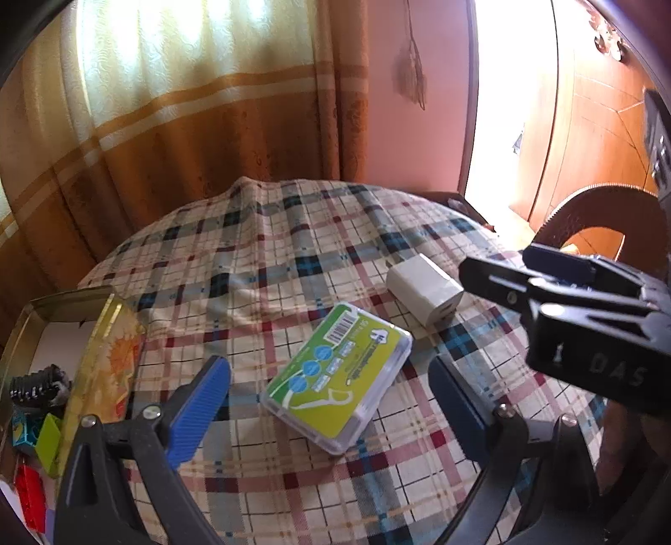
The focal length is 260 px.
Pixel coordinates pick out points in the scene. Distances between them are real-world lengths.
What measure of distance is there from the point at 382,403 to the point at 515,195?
2.008m

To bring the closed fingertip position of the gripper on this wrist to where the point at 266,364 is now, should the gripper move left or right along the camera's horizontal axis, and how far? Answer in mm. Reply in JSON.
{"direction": "left", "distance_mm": 40}

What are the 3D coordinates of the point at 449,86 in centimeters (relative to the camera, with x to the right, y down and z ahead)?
(40.1, -66.3, 58.1)

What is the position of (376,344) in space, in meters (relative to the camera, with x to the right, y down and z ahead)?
(0.026, 0.031, 0.134)

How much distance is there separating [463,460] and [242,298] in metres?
0.193

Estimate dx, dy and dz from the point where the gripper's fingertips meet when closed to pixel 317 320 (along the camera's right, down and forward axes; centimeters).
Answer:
(-0.7, -1.1, 5.0)

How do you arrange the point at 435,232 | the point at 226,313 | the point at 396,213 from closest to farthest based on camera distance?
the point at 226,313 < the point at 435,232 < the point at 396,213

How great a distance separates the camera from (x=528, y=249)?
13.8 cm

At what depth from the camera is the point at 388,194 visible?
0.284 meters

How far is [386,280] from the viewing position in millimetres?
202

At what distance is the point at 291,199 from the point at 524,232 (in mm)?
1698

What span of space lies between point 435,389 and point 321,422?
0.176 feet

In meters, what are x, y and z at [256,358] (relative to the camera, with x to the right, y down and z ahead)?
(-0.048, 0.048, 0.162)

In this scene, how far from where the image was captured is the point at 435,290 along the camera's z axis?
0.534ft

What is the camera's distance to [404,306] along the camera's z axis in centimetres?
18.2

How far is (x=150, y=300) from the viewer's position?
20.5cm

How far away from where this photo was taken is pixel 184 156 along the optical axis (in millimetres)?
441

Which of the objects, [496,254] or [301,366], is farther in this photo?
[496,254]

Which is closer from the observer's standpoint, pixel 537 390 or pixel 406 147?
pixel 537 390

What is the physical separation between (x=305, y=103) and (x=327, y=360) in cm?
54.4

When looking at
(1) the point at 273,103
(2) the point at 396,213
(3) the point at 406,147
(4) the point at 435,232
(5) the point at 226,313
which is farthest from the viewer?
(3) the point at 406,147

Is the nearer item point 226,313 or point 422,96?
point 226,313

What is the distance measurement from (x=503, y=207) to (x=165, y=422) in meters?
2.093

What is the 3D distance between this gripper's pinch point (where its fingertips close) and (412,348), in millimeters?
62

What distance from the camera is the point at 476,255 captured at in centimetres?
20.2

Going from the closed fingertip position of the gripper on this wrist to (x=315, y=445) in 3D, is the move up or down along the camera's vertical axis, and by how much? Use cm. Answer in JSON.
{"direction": "down", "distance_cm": 5.2}

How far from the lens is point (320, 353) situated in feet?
0.437
